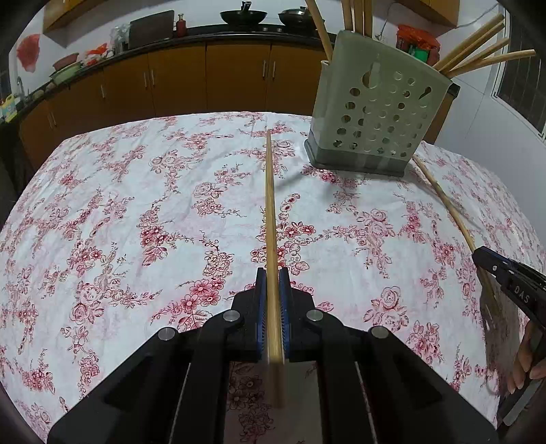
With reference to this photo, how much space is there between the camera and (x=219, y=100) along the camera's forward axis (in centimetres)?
116.0

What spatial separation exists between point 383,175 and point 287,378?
9.09 inches

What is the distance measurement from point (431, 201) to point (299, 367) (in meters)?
0.240

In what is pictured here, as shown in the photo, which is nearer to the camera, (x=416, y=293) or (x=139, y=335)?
(x=139, y=335)

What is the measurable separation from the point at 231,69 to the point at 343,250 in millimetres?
1293

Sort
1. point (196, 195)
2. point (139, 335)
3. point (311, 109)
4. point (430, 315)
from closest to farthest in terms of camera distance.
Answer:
point (139, 335) → point (430, 315) → point (196, 195) → point (311, 109)

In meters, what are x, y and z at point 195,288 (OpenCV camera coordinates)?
(-0.049, 0.042, 0.123)

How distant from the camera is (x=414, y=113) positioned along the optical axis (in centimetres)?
16.0

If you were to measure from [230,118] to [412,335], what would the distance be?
32.9 cm

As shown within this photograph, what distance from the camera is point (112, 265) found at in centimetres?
12.1

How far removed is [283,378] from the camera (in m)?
0.092

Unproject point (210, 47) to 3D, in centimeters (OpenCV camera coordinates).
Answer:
(-36.1, -100.7, 86.8)

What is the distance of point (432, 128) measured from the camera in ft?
4.287

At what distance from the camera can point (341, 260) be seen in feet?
0.478

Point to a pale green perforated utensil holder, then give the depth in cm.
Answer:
(375, 113), 16.4 cm

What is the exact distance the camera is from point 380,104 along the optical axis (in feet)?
0.512

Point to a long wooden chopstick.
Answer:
(270, 205)

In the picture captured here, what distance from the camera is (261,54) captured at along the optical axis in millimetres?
944

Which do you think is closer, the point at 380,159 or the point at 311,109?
the point at 380,159
